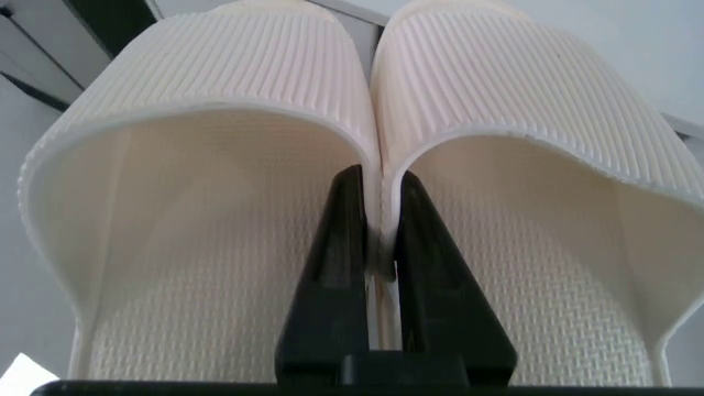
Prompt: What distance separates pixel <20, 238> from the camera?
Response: ~1.128m.

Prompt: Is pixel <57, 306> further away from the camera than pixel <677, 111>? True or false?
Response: True.

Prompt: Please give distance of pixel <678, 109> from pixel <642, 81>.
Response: ~0.039m.

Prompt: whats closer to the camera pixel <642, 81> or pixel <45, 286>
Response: Pixel <642, 81>.

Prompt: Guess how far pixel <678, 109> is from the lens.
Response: ~0.323m.

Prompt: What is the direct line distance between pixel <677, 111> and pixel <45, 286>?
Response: ~1.471m.

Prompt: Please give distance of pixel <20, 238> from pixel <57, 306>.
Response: ~0.279m.

